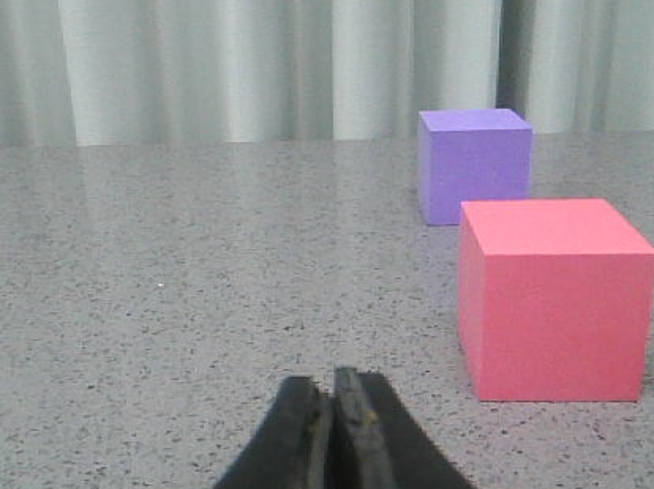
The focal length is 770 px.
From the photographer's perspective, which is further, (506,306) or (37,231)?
(37,231)

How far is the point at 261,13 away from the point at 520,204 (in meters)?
0.422

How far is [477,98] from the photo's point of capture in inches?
27.53

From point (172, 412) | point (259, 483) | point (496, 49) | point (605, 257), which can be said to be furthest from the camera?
point (496, 49)

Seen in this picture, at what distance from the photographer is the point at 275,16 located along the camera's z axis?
68.7 cm

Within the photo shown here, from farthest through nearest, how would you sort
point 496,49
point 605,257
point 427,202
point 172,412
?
1. point 496,49
2. point 427,202
3. point 172,412
4. point 605,257

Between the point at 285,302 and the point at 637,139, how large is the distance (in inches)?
16.67

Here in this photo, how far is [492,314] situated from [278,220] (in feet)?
0.789

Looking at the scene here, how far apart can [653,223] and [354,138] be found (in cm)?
30.3

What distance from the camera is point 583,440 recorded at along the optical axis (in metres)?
0.271

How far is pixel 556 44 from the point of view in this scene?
26.87 inches

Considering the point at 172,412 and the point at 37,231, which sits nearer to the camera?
the point at 172,412

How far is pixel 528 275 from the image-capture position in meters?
0.276

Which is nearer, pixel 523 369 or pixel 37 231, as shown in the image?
pixel 523 369

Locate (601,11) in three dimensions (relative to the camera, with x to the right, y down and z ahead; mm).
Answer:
(243, -207, 693)

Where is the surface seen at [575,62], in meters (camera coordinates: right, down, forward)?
(0.222, -0.163, 0.696)

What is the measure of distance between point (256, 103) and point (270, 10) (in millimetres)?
81

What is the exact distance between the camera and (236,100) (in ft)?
2.281

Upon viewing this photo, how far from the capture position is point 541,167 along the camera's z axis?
600 millimetres

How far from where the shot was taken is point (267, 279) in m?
0.409

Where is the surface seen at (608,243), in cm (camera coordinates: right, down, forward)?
(10.1, 0.0, 27.9)

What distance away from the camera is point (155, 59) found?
2.327 ft

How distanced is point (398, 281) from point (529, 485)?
0.166 metres
